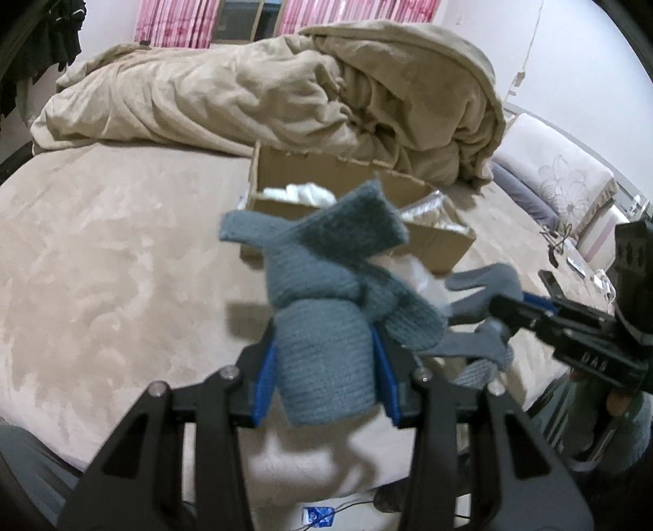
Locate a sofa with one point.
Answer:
(563, 180)

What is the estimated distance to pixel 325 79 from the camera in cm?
36.2

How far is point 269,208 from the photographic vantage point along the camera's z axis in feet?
0.591

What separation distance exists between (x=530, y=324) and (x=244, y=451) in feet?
0.693

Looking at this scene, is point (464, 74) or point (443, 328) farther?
point (464, 74)

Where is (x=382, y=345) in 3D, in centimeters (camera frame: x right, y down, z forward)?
(2.4, 3.3, 9.7)

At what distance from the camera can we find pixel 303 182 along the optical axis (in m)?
0.295

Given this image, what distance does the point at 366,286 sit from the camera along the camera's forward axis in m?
0.112

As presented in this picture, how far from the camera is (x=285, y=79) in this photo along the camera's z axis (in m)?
0.321

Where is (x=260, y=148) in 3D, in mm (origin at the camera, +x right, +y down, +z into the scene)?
(-72, -130, 254)

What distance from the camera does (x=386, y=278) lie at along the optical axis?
0.375ft

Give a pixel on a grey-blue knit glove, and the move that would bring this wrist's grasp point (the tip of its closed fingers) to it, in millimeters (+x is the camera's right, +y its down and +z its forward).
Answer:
(323, 327), offset (-1, -10, -35)

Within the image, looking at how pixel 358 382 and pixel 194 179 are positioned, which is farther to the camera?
pixel 194 179

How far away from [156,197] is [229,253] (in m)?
0.140

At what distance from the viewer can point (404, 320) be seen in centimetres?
12.2

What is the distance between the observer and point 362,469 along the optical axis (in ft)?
0.421

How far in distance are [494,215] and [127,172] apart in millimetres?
838

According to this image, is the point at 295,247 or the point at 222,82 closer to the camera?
the point at 295,247

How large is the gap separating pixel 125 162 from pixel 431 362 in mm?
508
